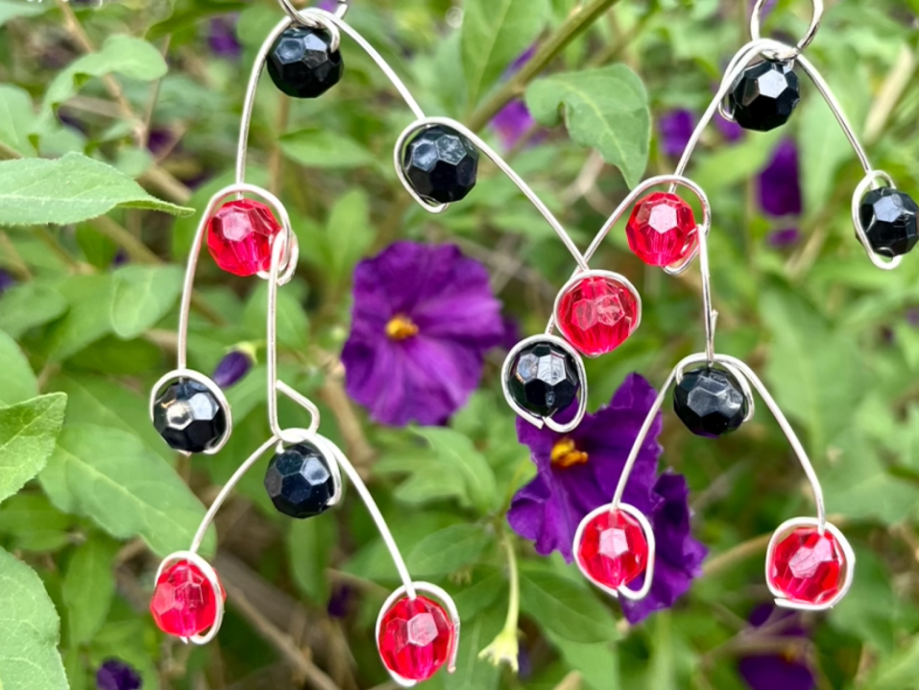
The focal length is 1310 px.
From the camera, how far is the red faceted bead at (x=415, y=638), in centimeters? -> 12.9
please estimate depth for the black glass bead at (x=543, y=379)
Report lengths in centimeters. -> 12.9
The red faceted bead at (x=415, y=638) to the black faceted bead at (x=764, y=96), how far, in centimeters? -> 6.4
